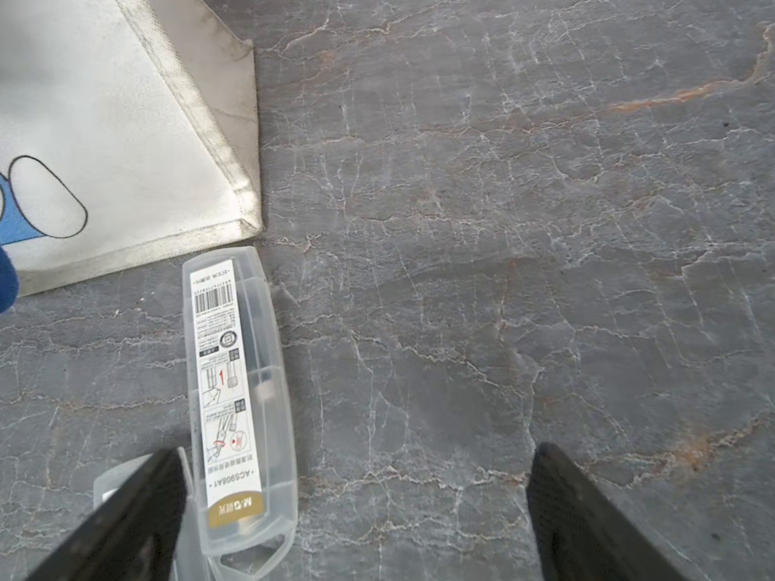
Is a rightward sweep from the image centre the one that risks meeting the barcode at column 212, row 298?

no

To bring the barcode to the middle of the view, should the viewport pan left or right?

left

